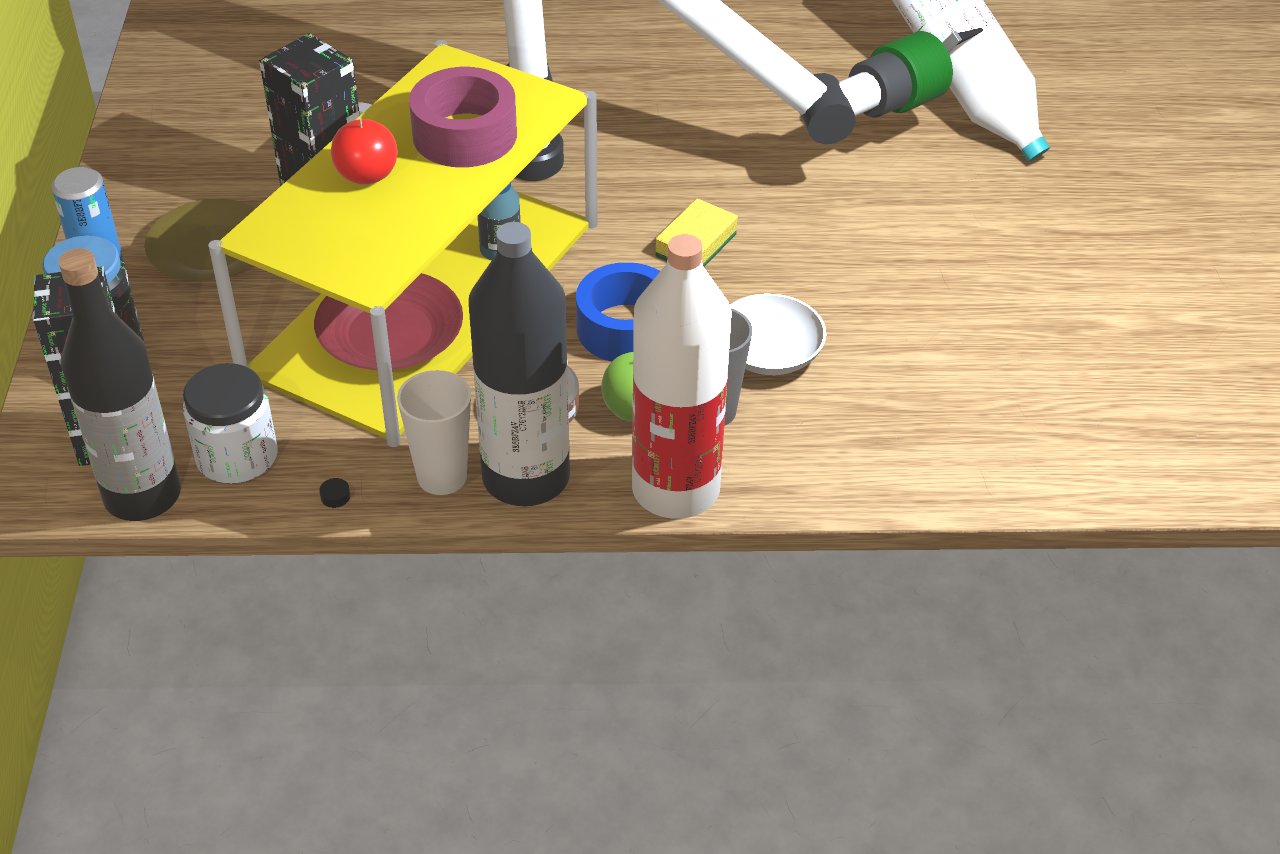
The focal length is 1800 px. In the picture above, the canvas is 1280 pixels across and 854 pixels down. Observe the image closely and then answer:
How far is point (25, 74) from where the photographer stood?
2258 mm

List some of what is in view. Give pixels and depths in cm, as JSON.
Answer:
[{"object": "bowl", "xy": [781, 333], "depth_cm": 193.9}, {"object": "sponge", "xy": [701, 225], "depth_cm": 202.5}]

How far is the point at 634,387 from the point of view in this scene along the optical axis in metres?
1.68

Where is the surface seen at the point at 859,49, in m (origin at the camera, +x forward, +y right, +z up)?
(2.317, 0.282, 0.485)

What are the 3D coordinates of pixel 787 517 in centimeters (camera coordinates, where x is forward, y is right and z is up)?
(176.3, 14.4, -8.8)

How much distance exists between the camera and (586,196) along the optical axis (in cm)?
203.3

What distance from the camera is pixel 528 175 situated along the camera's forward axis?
2112 mm

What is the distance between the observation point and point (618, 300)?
1968 mm

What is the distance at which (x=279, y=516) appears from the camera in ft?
5.76

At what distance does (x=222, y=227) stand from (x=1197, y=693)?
137.4 cm

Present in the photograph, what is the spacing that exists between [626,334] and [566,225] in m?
0.23

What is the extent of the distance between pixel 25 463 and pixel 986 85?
1.15 meters

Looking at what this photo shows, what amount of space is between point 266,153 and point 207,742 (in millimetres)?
750

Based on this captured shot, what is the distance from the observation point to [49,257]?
182.0 centimetres

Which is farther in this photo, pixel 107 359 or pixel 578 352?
pixel 578 352

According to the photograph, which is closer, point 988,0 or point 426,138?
point 426,138

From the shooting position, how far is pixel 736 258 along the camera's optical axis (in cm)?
203.0

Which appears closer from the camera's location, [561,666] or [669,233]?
[669,233]
